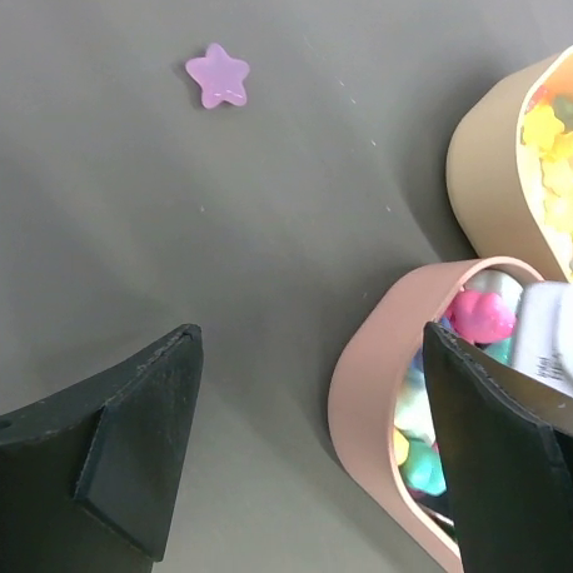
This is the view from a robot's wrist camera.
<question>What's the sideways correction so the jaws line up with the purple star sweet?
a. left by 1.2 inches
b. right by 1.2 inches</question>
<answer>a</answer>
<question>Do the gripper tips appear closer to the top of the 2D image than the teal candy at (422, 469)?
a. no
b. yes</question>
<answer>b</answer>
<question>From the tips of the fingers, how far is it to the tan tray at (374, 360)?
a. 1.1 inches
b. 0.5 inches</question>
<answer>a</answer>
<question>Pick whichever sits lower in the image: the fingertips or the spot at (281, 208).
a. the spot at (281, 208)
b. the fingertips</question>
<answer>b</answer>
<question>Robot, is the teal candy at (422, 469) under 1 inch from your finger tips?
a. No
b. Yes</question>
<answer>a</answer>
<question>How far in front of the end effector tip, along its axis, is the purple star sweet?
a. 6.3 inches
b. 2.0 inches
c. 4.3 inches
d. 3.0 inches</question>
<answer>d</answer>
